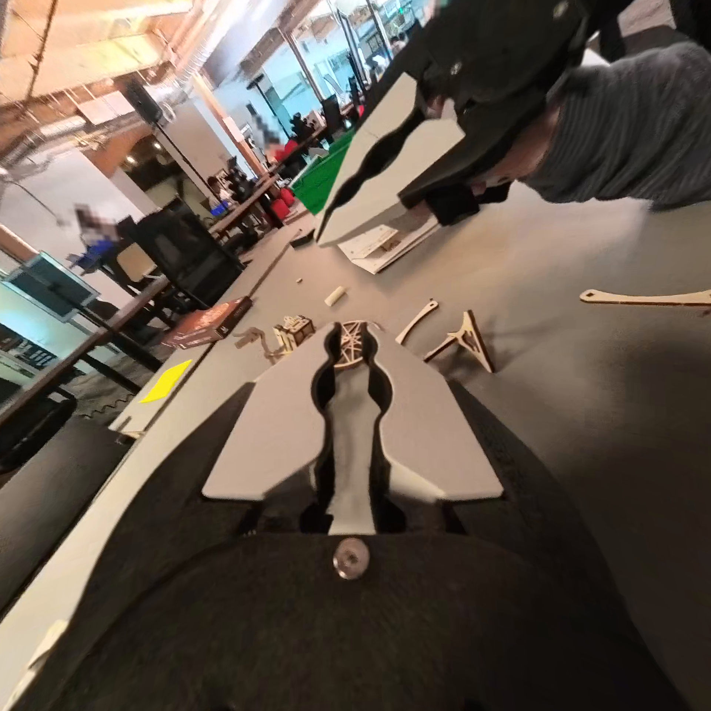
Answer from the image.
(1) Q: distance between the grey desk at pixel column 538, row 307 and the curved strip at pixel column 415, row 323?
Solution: 88 millimeters.
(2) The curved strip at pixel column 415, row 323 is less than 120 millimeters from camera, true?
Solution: No.
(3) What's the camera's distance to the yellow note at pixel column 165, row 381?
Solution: 513 millimeters.
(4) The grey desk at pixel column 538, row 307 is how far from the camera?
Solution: 193 millimeters.
